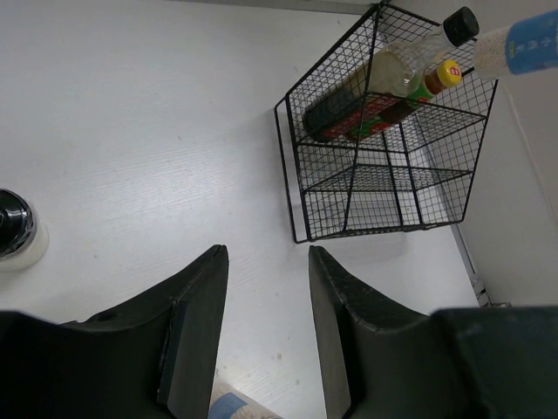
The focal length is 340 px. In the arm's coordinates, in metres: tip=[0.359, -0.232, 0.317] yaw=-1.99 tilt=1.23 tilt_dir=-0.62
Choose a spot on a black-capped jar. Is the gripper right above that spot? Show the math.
Black-capped jar: at (11, 230)
Going straight down, the gripper lands at: (152, 292)
Offset right in the image ≈ -0.125 m
Offset up in the image ≈ 0.037 m
Image right, in the arm's axes = (cos(yaw), sin(yaw)) = (cos(-1.99), sin(-1.99)) = (-0.407, -0.913)
Image up, in the arm's axes = (-sin(yaw), cos(yaw)) = (0.913, -0.407)
Move = offset right × image right + offset up × image up = -0.125 × (-0.407, -0.913) + 0.037 × (0.913, -0.407) = (0.085, 0.099) m
New position = tip + move = (0.359, -0.232) + (0.085, 0.099) = (0.444, -0.133) m
Distance to move = √(0.085² + 0.099²) = 0.130 m
Lined up (within 0.02 m)? 0.130 ≥ 0.02, so no
